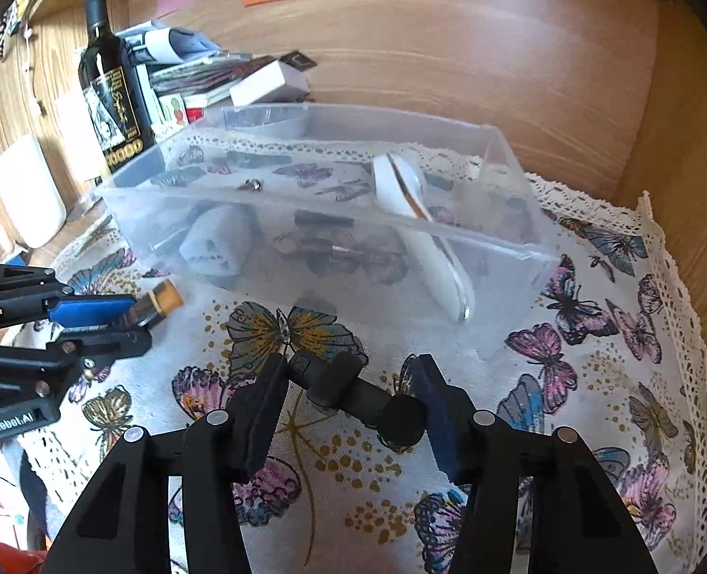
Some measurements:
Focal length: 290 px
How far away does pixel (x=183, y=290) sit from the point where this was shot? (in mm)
167 mm.
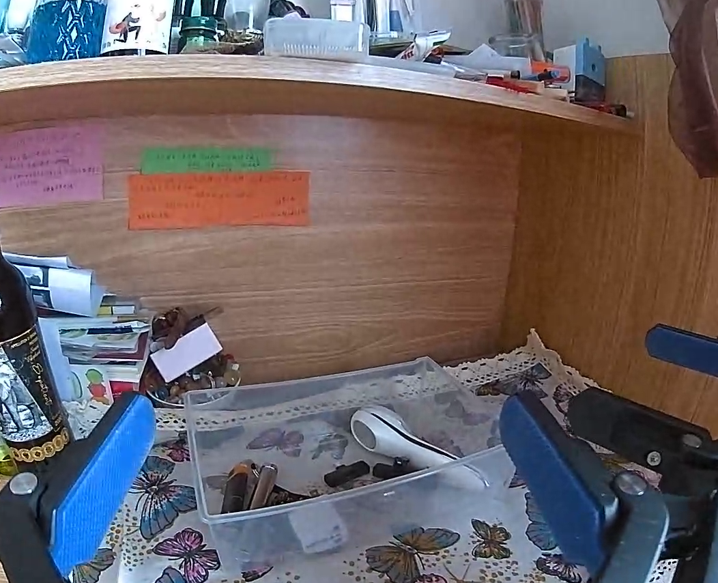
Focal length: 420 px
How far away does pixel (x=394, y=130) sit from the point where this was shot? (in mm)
484 mm.
